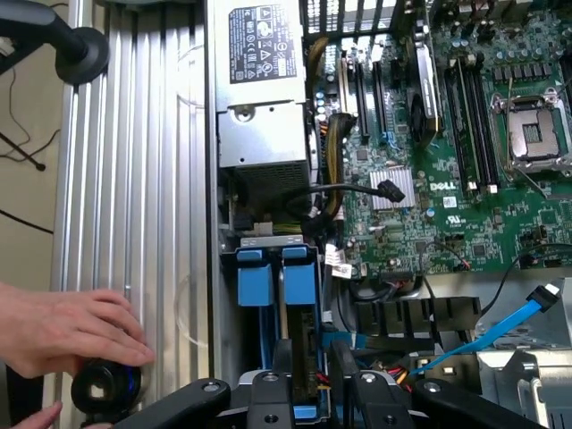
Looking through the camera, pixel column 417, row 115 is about 35.4 cm away.
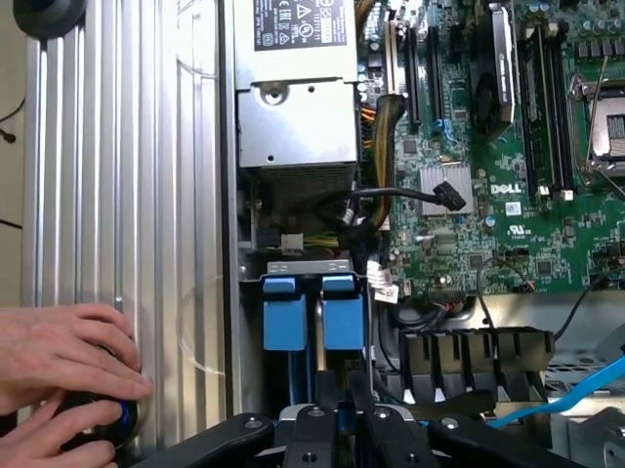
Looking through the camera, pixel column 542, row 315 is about 34.8 cm away.
